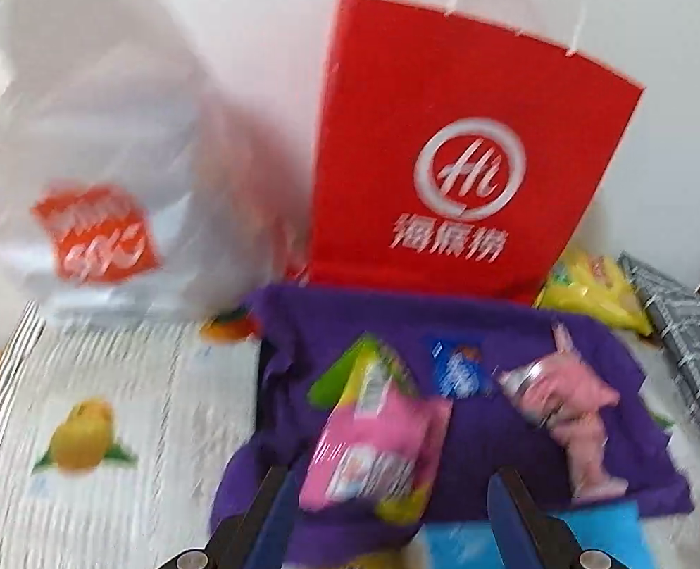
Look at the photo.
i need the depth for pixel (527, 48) I'd estimate 25.1 centimeters.
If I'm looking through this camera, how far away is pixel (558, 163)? Depth: 30.8 centimeters.
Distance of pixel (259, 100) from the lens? About 38.4 centimeters from the camera.
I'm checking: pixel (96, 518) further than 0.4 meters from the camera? no
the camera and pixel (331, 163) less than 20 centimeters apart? no
